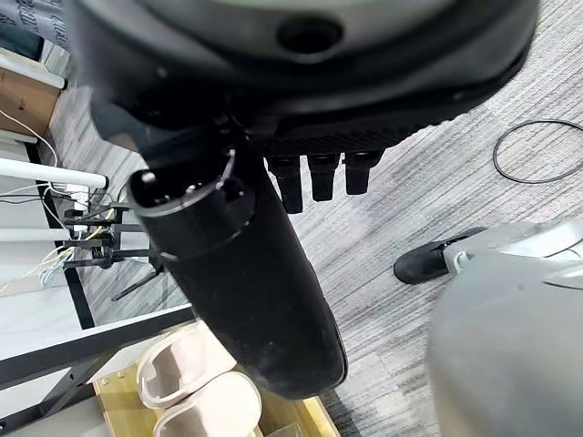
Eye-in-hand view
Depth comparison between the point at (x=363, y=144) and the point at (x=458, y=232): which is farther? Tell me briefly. the point at (x=458, y=232)
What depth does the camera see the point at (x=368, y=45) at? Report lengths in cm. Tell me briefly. 4.5cm.
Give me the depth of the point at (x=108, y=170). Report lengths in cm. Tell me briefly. I'd say 107.2cm.
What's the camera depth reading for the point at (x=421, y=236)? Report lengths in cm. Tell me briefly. Depth: 58.2cm.
